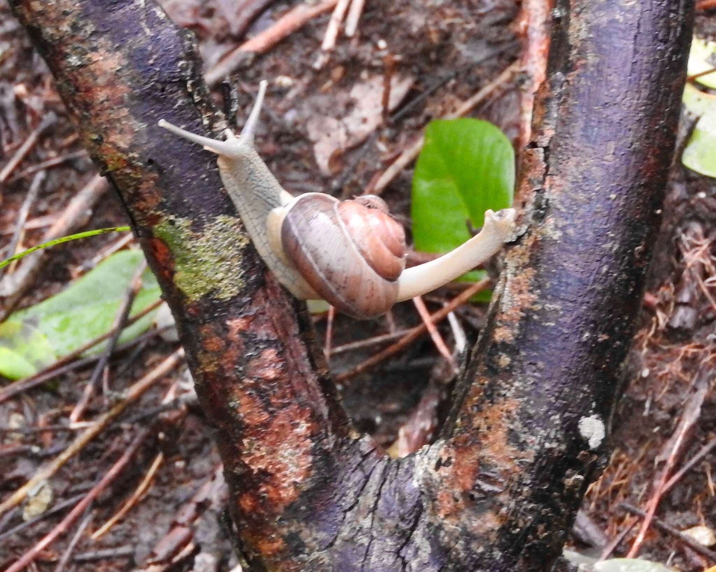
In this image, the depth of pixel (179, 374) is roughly 265 mm.
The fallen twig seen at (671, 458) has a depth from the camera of 212 mm.
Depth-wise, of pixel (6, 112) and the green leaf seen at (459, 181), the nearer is the green leaf seen at (459, 181).
